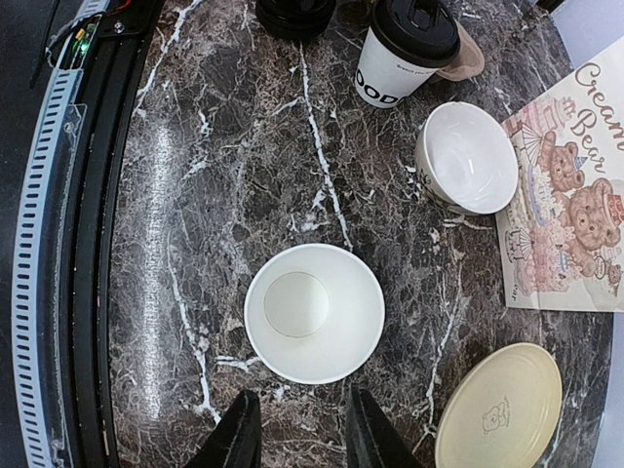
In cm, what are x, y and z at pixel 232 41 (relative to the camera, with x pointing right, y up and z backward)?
(-8.2, 22.5, -34.0)

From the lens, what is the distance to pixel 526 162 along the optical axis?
287 mm

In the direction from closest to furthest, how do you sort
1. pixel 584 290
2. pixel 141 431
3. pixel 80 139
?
pixel 584 290 → pixel 141 431 → pixel 80 139

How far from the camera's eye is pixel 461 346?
324 millimetres

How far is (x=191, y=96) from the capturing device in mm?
323

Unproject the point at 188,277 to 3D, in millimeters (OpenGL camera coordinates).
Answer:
(-106, -40, -296)

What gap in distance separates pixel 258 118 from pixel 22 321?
0.335m

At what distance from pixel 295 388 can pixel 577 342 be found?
0.406 meters

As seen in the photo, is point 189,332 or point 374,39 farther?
point 189,332

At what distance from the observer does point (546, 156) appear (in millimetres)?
257

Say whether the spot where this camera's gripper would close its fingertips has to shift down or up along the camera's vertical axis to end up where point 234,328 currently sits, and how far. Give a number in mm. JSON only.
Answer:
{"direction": "down", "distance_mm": 34}

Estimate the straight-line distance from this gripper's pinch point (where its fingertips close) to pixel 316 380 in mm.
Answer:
102

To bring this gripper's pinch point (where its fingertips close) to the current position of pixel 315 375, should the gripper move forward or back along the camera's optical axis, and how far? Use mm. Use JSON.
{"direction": "forward", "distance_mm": 99}

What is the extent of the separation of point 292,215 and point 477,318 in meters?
0.233

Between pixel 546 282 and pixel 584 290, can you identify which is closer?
pixel 584 290

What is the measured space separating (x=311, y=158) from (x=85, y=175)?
0.239 meters

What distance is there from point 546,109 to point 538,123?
0.017 m

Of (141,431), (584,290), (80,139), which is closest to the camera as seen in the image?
(584,290)

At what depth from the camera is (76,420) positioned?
0.833 feet

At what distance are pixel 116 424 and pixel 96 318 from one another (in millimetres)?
111

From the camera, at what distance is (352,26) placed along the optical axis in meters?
0.366

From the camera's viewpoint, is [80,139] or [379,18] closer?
[379,18]

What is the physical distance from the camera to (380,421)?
0.237ft

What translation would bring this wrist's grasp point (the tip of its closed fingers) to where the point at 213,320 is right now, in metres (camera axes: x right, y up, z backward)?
(-0.083, -0.027, -0.200)

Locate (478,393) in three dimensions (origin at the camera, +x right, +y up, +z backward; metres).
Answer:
(0.198, -0.179, -0.312)

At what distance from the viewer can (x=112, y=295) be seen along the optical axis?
0.282 meters

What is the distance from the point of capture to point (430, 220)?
339mm
